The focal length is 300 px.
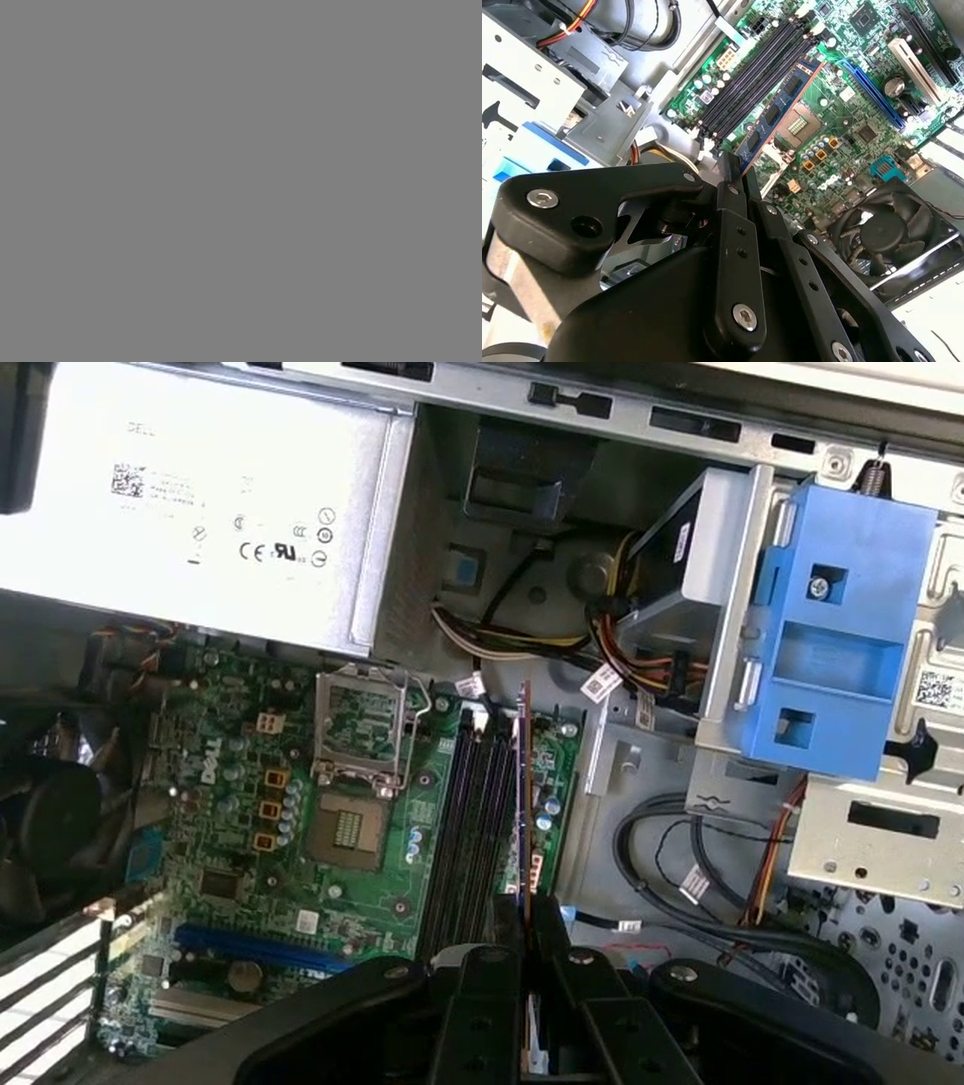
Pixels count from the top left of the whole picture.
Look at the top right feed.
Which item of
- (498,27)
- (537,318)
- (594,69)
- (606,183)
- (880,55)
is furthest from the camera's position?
(880,55)

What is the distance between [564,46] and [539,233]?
9.08 inches

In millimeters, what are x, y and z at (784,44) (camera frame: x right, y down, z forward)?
(59, -128, 281)

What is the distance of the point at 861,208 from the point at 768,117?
0.739 ft

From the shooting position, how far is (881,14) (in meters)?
0.28

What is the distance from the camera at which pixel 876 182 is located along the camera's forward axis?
351mm

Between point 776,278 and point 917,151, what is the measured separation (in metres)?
0.34

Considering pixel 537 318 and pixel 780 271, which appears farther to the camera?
pixel 780 271

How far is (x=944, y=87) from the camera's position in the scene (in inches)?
12.19

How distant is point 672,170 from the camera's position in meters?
0.11

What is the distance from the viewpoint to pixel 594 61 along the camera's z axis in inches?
9.72

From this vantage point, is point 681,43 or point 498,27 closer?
point 498,27

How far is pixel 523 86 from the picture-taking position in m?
0.16

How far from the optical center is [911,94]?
314 mm

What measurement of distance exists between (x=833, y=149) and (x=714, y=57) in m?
0.17

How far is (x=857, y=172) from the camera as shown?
359 millimetres

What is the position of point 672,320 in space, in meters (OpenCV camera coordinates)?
(-0.011, 0.029, 0.062)
